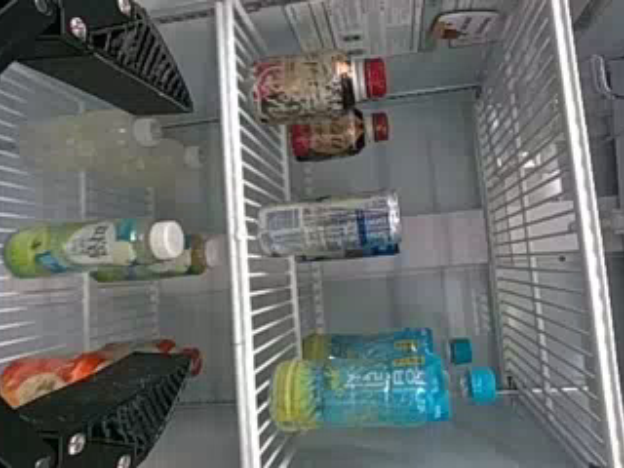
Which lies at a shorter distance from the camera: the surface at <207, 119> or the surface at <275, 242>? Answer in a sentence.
Of the surface at <207, 119> and the surface at <275, 242>, the shallower in depth is the surface at <275, 242>.
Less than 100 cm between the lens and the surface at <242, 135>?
yes
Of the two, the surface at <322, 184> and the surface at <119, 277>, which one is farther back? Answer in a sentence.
Depth comparison of the surface at <322, 184> and the surface at <119, 277>: the farther is the surface at <322, 184>.
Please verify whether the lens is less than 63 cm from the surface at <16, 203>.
yes
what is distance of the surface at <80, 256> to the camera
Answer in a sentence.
The surface at <80, 256> has a depth from the camera of 45 cm.
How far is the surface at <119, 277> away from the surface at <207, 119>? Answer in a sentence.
The Euclidean distance from the surface at <119, 277> to the surface at <207, 119> measures 29 cm.
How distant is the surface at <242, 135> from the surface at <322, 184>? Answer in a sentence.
The vector from the surface at <322, 184> to the surface at <242, 135> has a length of 28 cm.
